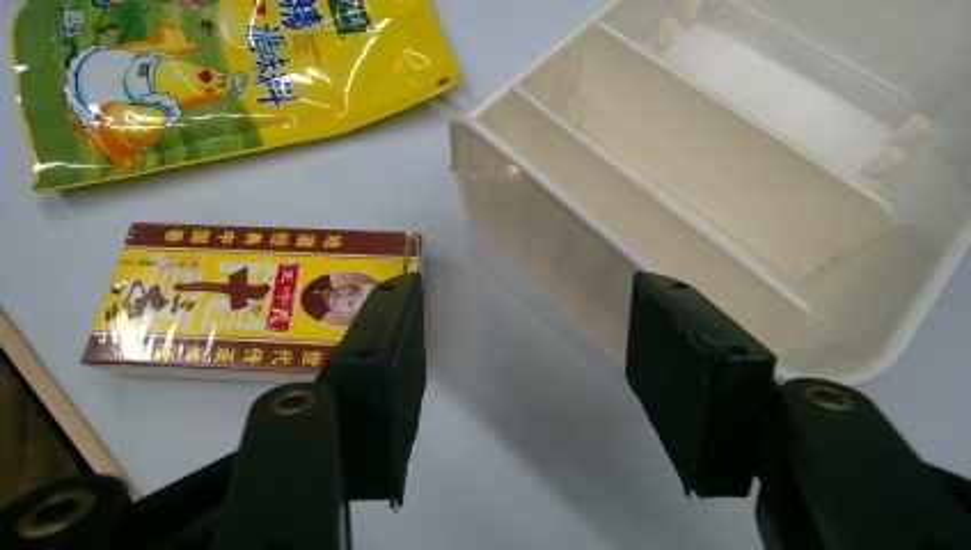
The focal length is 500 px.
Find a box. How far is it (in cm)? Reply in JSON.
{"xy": [234, 301], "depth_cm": 18.8}
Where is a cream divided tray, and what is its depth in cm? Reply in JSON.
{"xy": [722, 147], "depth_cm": 19.3}
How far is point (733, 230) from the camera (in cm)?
22.0
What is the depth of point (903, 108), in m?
0.250
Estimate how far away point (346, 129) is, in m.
0.243
